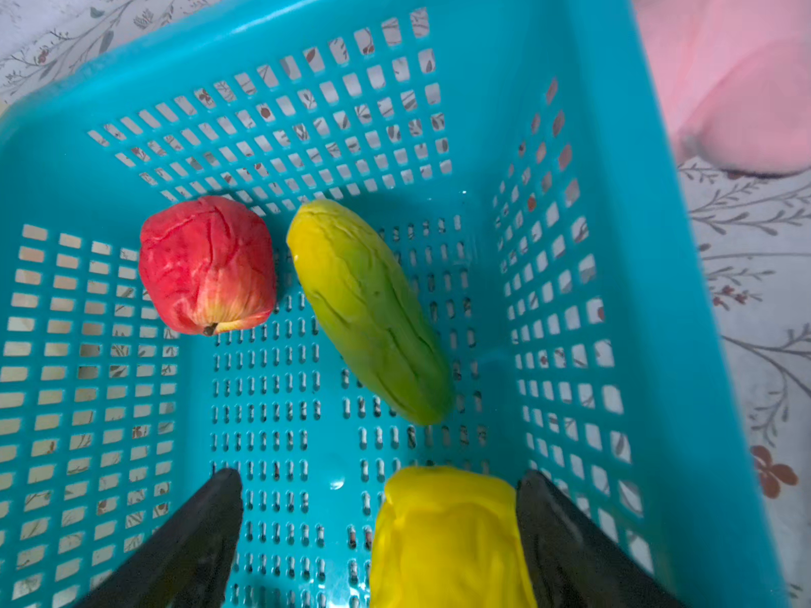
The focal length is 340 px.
Question: how far between the teal basket at (470, 118) and the yellow-green fruit at (369, 312)
Use mm. Digits only.
Answer: 92

Question: Please work out how wide the yellow-green fruit at (369, 312) is. Use mm. Digits only.
Answer: 42

Question: How long is the yellow-green fruit at (369, 312) in actual size? Use mm. Digits only.
Answer: 111

Question: what depth is the teal basket at (470, 118) at
Use mm. Digits only.
Answer: 151

